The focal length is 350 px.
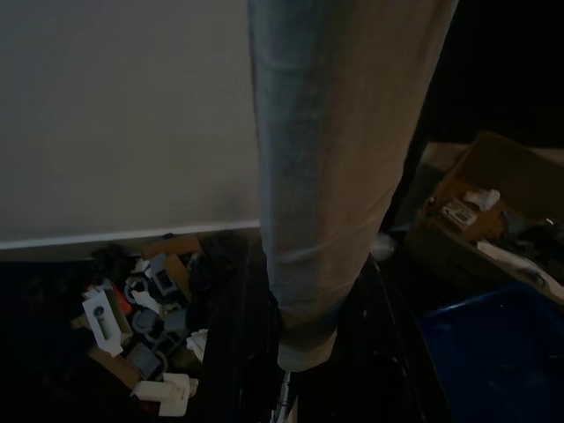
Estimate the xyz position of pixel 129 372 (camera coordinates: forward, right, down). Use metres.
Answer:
(0.601, -0.266, 0.278)

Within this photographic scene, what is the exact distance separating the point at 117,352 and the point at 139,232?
21.0 cm

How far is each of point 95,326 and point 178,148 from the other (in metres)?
0.35

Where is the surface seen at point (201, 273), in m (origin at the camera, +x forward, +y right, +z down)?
(0.613, -0.142, 0.108)

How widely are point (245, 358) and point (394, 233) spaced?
0.70 m

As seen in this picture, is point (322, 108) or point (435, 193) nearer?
point (322, 108)

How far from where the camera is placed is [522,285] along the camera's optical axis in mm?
531

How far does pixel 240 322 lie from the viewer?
65 millimetres

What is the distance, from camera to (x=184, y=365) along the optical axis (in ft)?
1.97

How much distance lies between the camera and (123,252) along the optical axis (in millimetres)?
656

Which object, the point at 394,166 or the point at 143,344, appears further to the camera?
the point at 143,344

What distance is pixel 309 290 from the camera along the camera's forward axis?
0.07 m

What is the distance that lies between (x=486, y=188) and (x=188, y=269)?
2.052 ft

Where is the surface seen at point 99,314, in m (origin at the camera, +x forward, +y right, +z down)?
(0.617, -0.326, 0.182)

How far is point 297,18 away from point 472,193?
2.607ft

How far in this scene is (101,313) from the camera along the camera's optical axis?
2.027 feet

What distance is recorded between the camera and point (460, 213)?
0.71 m

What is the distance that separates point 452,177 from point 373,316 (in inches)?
29.48

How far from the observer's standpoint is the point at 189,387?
0.59m

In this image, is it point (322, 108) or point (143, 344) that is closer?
point (322, 108)

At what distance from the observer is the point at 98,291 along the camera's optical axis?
63.8 centimetres
